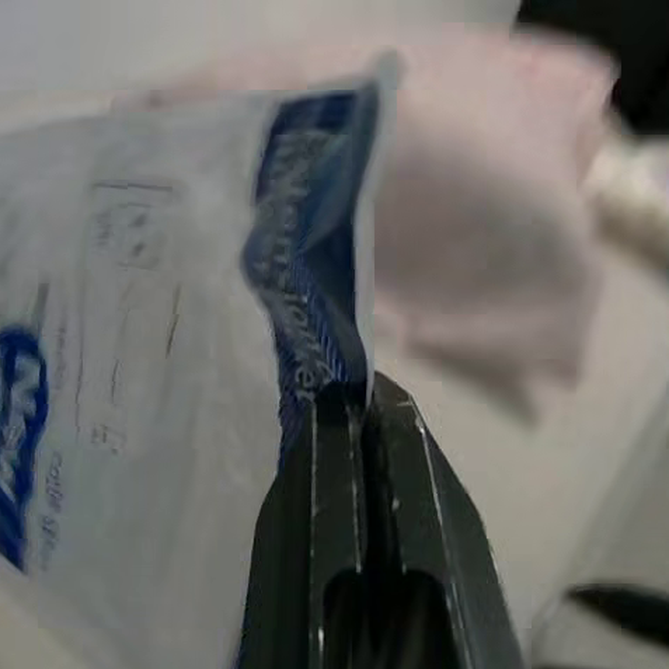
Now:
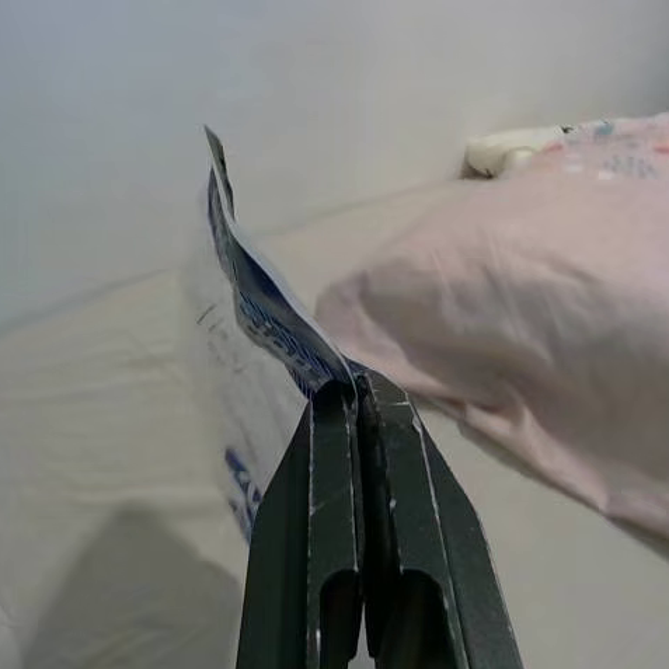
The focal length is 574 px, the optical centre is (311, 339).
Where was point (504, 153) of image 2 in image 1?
[298, 63]
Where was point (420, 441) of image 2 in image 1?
on the gripper
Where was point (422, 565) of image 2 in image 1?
on the gripper
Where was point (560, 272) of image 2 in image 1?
hidden
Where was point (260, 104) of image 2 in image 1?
out of view
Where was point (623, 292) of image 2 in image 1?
[433, 119]
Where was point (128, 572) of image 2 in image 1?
out of view
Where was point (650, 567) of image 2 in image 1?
[452, 393]
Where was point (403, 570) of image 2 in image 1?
on the gripper
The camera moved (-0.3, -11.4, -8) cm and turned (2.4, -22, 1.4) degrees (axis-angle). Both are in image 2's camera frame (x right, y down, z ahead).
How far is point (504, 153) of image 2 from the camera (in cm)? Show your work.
Same point in image 1: (298, 63)
Lens distortion: small
Corrected for the turn = (298, 63) rotated by (-2.4, 22, -1.4) degrees = (519, 73)
Disparity in y = 73 - 153 = -80 px
Pixels from centre = 73 - 339 = -266 px
Depth = (focal length * move down - pixels from centre * move ahead) / disparity = (574 * (-11.4) - (-266) * (-8)) / (-80) = (-6543.6 - 2128) / (-80) = -8671.6 / (-80) = 108.4 cm
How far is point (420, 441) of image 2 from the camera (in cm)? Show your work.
Same point in image 1: it moves with the camera, so can't triangulate
Estimated depth ≈ 8.1 cm
